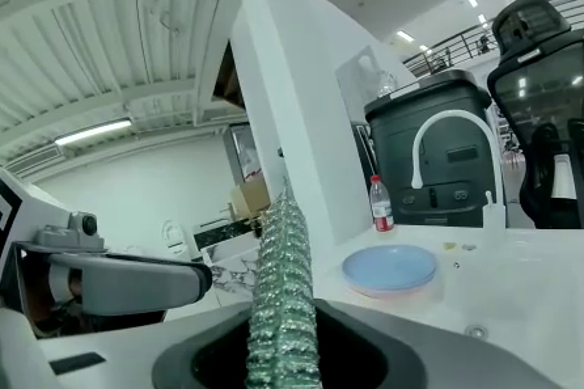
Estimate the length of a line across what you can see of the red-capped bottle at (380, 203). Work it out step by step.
Real span ≈ 19.7 cm
Endpoints: (375, 174), (385, 231)
Apparent span = √((385 - 375)² + (231 - 174)²) = 58 px
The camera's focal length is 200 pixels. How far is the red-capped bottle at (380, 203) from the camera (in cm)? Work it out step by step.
Distance from the camera = focal length · real span / apparent span = 200 · 19.7 / 58 = 67.9 cm
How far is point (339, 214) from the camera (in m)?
0.743
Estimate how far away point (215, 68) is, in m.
2.095
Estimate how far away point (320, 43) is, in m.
0.737
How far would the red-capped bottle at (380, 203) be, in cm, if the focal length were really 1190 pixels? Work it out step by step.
Distance from the camera = focal length · real span / apparent span = 1190 · 19.7 / 58 = 404.2 cm
